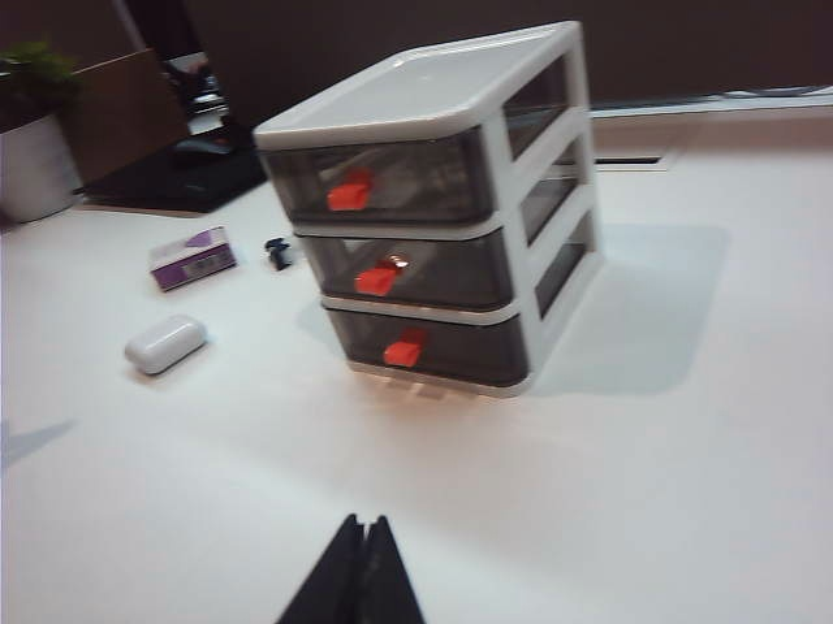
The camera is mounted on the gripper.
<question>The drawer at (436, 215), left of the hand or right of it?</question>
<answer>right</answer>
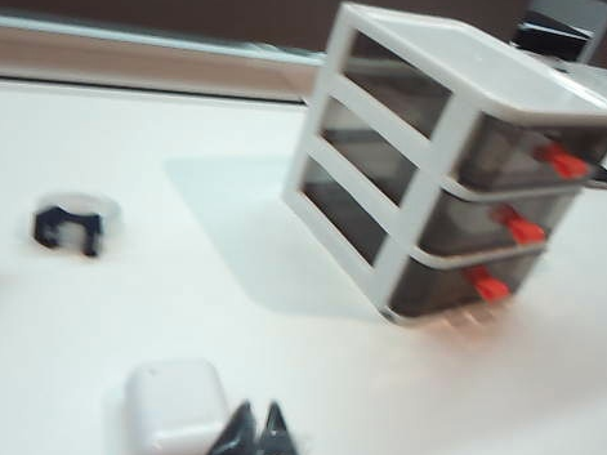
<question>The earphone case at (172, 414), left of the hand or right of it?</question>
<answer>left</answer>
